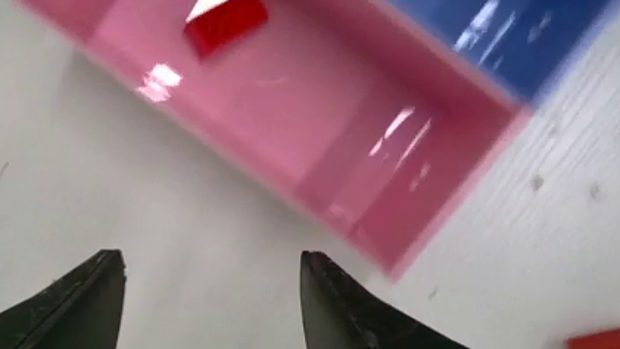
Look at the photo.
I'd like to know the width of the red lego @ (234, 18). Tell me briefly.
Close to 1.6 cm.
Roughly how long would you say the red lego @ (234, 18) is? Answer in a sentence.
I'd put the red lego @ (234, 18) at 3.5 cm.
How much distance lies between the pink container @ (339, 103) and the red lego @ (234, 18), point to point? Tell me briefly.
Roughly 6.0 cm in a straight line.
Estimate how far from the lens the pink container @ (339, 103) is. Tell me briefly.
Roughly 26.2 cm from the viewpoint.
